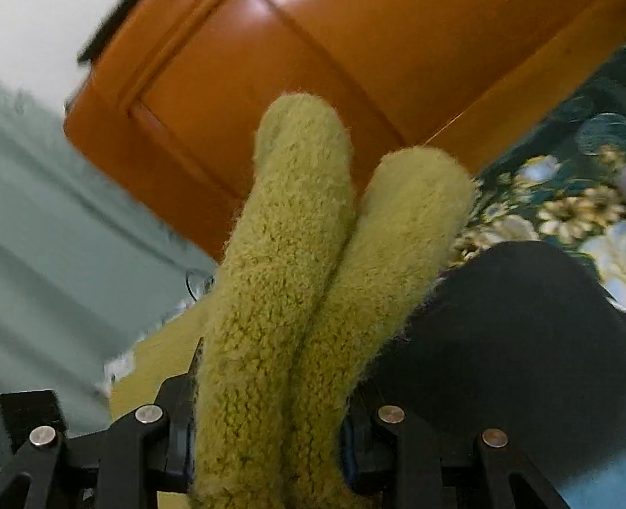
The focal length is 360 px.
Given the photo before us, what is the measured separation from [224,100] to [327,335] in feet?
1.635

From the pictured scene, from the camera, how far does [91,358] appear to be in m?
0.836

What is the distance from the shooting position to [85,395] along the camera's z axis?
77.0 cm

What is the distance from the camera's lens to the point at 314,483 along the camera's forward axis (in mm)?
71

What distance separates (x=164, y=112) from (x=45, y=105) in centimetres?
35.2

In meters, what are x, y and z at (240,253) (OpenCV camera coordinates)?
(-0.016, 0.000, 0.078)

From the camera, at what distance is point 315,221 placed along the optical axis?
82 mm

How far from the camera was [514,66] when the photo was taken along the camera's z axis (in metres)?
0.443

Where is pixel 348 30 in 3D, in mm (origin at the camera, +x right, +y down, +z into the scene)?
(61, -317, 426)

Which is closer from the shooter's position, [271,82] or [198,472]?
[198,472]

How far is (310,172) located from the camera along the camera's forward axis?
3.23 inches

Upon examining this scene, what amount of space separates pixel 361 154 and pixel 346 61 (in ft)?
0.504

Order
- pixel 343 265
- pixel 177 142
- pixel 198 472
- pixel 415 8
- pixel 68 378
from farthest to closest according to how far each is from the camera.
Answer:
pixel 68 378 → pixel 177 142 → pixel 415 8 → pixel 343 265 → pixel 198 472

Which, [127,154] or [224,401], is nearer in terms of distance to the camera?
[224,401]

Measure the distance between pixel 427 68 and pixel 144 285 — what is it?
0.809m

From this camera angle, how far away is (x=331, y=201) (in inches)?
3.31

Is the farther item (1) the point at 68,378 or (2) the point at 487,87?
(1) the point at 68,378

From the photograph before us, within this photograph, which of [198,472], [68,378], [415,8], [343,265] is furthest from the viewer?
[68,378]

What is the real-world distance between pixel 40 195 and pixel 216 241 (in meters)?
0.465

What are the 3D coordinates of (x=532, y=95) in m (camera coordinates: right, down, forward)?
(0.386, -0.265, 0.470)

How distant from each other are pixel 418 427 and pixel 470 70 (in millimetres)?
551

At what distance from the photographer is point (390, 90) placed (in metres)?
0.484

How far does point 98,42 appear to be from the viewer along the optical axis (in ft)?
1.510
